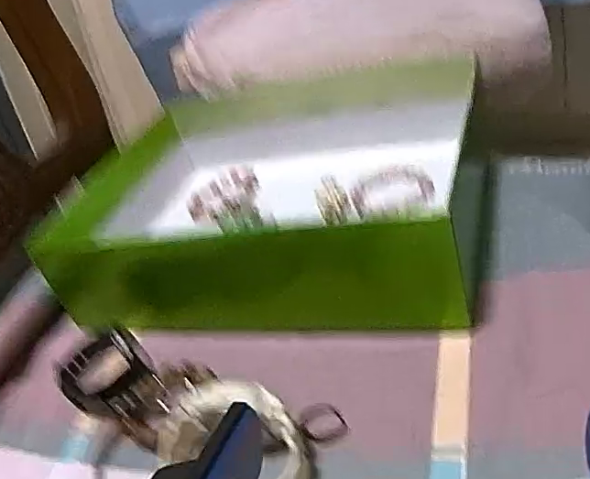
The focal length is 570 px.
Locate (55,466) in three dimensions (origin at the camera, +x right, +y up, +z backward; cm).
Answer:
(-14.4, -12.4, -28.5)

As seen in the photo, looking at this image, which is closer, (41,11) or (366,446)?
(366,446)

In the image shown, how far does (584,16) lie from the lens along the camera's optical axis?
3.124ft

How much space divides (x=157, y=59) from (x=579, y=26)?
32.66 inches

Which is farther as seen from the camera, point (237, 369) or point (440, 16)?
point (440, 16)

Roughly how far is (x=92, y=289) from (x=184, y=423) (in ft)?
0.451

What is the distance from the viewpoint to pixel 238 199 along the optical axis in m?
0.454

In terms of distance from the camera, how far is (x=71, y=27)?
1319 millimetres

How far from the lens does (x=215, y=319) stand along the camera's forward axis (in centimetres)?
32.0

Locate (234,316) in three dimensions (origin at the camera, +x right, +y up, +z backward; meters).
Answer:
(-0.034, -0.042, -0.314)

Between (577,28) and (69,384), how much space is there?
108.3cm

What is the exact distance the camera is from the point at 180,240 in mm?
288

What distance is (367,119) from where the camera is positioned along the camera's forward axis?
0.434 metres

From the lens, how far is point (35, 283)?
392 mm

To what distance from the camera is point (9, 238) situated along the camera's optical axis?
0.385 meters

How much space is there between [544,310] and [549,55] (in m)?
0.299

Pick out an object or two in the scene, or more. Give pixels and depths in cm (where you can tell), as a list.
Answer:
- white watch (272, 449)
- green box (272, 284): 28.7 cm

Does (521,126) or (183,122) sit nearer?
(183,122)
